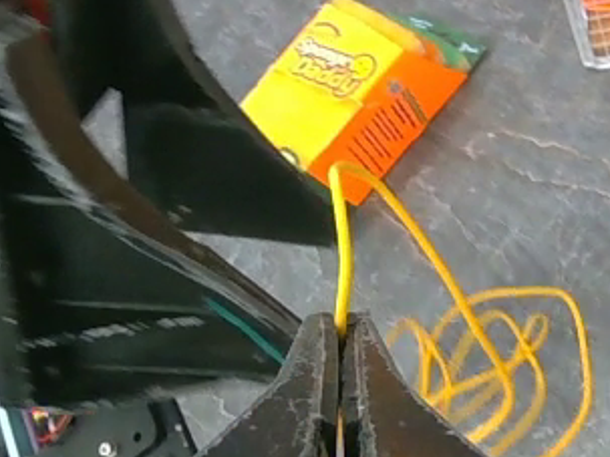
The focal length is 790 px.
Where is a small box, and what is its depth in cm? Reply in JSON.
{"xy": [361, 81], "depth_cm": 44.6}
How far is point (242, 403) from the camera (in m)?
0.10
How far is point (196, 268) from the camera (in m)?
0.20
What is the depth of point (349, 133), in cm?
44.8
